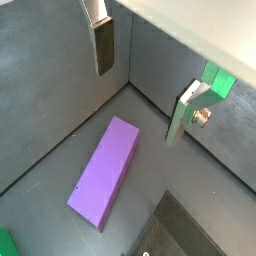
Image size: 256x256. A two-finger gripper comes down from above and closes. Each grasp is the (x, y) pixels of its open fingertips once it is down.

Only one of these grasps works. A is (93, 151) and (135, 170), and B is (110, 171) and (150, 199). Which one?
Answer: A

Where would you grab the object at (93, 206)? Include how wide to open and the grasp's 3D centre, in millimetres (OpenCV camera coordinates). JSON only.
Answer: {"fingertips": [[88, 158], [129, 185]], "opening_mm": 90, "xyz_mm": [-31, 60, 294]}

